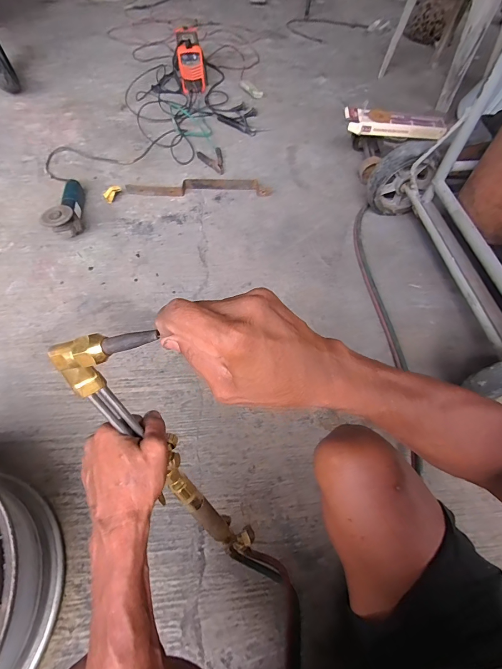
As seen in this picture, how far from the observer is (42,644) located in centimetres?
56.1

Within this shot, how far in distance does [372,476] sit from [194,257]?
33.11 inches

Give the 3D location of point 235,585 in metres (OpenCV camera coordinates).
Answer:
(-0.028, 0.467, 0.615)

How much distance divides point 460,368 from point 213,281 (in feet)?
2.39

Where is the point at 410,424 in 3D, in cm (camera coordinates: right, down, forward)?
(13.0, 7.3, 27.0)

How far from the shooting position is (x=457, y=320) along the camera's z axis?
0.96 metres

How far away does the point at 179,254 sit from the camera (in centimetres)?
105.6

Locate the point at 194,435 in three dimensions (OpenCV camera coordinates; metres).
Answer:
(-0.130, 0.230, 0.757)

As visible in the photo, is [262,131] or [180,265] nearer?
[180,265]

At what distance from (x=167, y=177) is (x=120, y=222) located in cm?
31.0

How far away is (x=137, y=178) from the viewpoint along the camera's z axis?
125.9 cm

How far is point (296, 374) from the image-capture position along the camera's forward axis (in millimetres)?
227

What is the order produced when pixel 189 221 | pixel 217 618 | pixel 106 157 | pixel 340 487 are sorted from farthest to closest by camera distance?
pixel 106 157
pixel 189 221
pixel 217 618
pixel 340 487

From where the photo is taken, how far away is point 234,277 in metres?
1.02

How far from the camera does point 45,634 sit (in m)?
0.57

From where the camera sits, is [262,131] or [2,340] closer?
[2,340]

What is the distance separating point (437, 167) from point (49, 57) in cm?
207.9

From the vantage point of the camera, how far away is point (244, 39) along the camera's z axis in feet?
6.54

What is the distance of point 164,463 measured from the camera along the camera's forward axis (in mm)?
324

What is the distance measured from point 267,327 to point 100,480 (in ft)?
0.74

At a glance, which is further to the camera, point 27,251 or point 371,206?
point 371,206

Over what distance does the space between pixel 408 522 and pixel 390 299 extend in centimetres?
72.7

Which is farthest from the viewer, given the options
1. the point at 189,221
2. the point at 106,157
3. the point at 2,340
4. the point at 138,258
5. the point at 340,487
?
the point at 106,157
